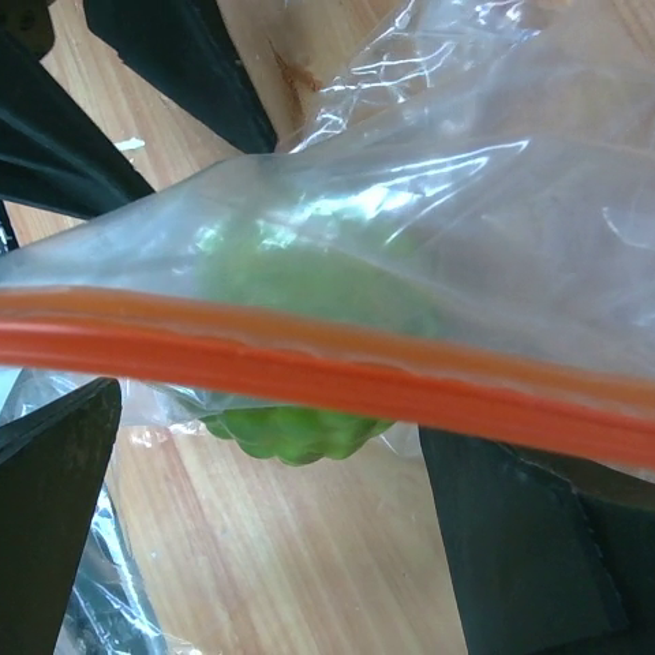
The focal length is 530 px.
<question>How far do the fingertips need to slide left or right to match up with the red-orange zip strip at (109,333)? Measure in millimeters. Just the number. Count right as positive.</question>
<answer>-28</answer>
